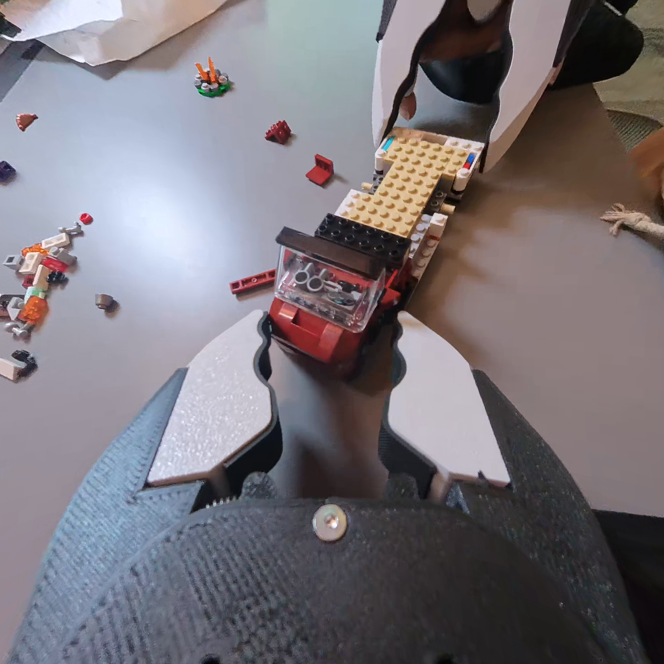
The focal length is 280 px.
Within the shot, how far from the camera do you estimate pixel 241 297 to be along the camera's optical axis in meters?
0.180

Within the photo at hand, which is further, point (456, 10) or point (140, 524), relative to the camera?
point (456, 10)

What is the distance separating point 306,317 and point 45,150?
31.3 centimetres

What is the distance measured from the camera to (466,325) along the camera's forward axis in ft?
0.540

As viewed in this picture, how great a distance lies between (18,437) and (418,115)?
358 mm

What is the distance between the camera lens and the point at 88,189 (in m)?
0.226

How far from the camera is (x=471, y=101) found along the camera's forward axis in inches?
9.48

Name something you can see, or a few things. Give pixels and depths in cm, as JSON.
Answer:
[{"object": "brick truck", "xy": [377, 230], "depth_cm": 13.8}, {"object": "crumpled white sheet", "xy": [90, 28], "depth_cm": 27.4}]

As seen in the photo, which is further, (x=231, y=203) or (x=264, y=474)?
(x=231, y=203)

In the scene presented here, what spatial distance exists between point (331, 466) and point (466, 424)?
87 mm

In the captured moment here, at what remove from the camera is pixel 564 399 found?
0.478ft

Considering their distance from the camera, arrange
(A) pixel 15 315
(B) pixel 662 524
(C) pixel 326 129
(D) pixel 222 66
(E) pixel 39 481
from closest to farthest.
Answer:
(B) pixel 662 524, (E) pixel 39 481, (A) pixel 15 315, (C) pixel 326 129, (D) pixel 222 66

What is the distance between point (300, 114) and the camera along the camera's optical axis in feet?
0.817

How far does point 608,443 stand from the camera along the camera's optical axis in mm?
137

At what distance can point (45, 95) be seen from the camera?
0.282 meters

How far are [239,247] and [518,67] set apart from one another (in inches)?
7.71

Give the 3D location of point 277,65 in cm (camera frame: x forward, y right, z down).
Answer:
(28.0, -5.4, -26.8)

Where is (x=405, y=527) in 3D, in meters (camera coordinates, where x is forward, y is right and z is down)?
(0.049, 0.013, 0.035)
